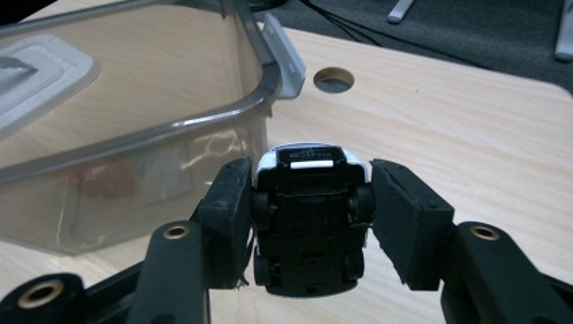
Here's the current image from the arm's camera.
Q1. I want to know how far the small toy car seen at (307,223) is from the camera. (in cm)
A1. 9.6

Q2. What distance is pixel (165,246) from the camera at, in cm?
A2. 6.3

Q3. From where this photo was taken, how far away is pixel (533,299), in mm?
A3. 49

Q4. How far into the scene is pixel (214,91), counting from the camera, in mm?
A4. 315

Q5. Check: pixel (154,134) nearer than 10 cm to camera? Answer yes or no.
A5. no

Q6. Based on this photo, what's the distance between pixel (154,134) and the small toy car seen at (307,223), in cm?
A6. 9.5

